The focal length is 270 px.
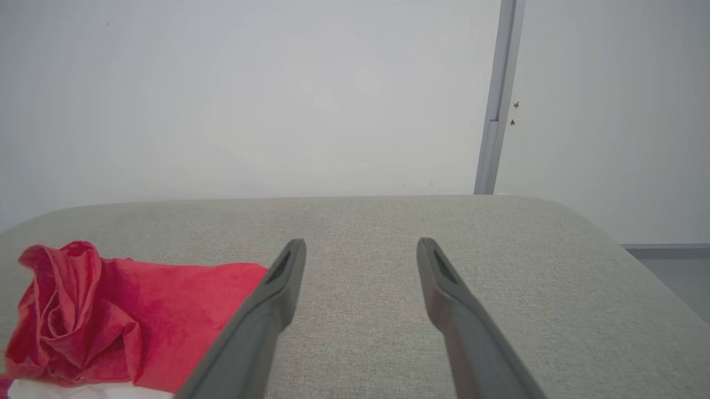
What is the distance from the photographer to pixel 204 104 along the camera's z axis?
23.68 inches

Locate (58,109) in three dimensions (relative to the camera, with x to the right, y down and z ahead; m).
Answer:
(-0.706, -0.210, 0.615)

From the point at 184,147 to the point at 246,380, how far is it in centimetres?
71.7

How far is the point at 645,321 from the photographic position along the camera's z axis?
0.23m

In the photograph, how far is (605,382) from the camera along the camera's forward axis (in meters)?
0.19

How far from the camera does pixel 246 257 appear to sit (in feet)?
1.08

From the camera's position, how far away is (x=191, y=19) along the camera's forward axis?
1.731 feet

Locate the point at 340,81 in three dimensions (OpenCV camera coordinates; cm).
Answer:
(-3.1, -24.4, 57.3)

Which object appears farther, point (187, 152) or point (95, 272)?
point (187, 152)

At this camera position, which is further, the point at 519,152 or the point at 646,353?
the point at 519,152

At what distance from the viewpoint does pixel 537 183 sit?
2.298 ft

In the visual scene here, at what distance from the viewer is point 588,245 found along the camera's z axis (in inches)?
13.32

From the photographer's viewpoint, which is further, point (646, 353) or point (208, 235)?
point (208, 235)

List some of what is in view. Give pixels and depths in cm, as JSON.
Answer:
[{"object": "garment", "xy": [111, 316], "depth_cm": 20.4}]

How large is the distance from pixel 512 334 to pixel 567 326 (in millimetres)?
51

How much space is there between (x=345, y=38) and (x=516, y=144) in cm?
46.9

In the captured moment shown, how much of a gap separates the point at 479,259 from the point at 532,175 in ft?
1.67

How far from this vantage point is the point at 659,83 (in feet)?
1.92
